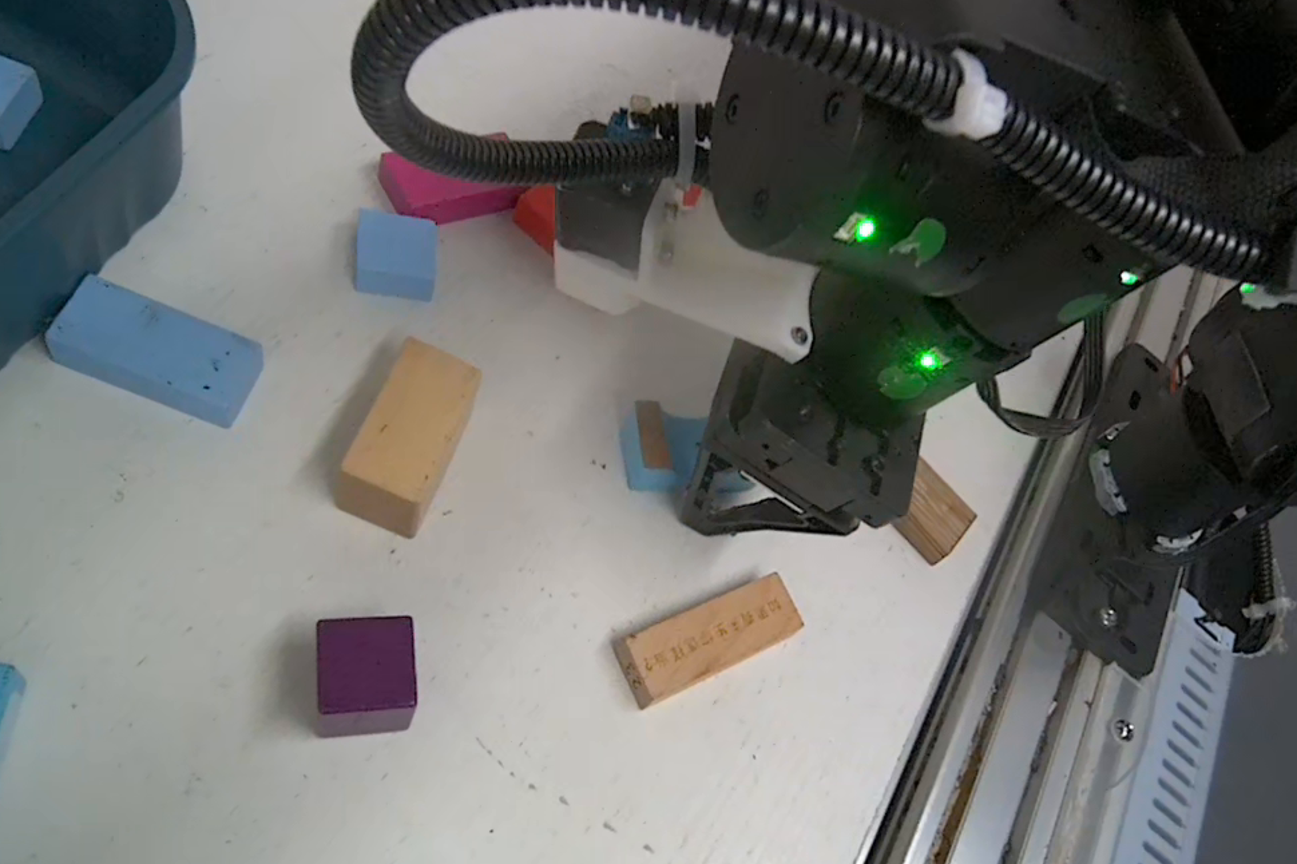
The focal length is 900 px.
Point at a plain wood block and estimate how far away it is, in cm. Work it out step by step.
Pixel: (392, 471)
Endpoints: (370, 520), (445, 351)
Span in pixels = sqrt((445 - 370)^2 + (520 - 351)^2) = 185 px
Physical span: about 6.5 cm
Distance = focal length * physical span / span in pixels = 900 * 6.5 / 185 = 31.6 cm
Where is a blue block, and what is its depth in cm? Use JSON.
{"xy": [116, 337], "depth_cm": 31.1}
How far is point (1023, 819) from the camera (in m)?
0.393
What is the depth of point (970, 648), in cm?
42.0
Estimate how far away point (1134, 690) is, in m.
0.437
